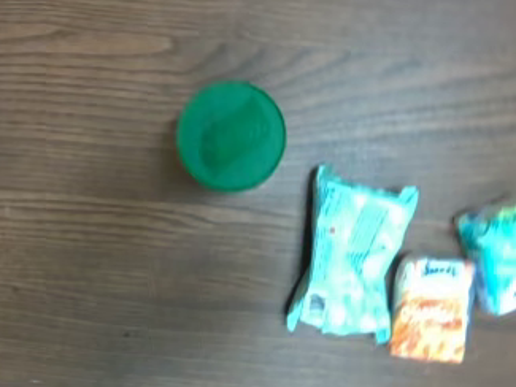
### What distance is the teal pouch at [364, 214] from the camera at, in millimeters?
360mm

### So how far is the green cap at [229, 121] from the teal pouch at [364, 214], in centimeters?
12.1cm

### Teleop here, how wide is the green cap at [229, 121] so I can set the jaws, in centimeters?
6.3cm

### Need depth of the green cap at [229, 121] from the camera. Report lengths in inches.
11.8in

